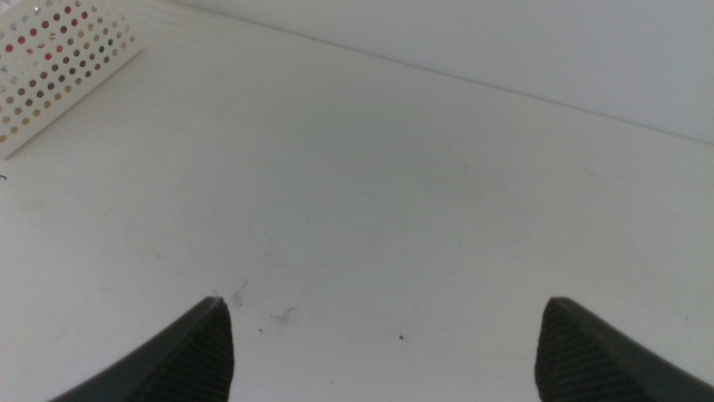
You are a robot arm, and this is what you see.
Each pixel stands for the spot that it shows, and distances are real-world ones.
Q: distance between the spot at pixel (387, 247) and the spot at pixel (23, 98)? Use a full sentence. A straight line from the spot at pixel (387, 247) to the spot at pixel (23, 98) would be 0.429 meters long.
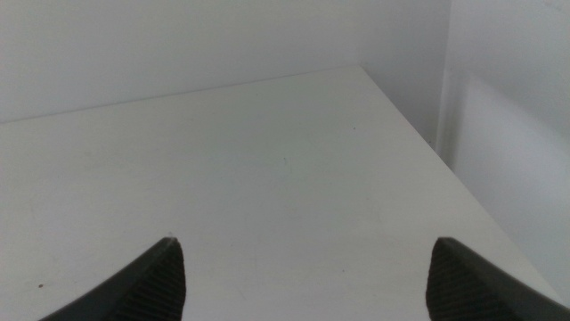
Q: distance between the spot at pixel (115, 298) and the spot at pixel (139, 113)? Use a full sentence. A straight line from the spot at pixel (115, 298) to the spot at pixel (139, 113) would be 0.536 meters long.
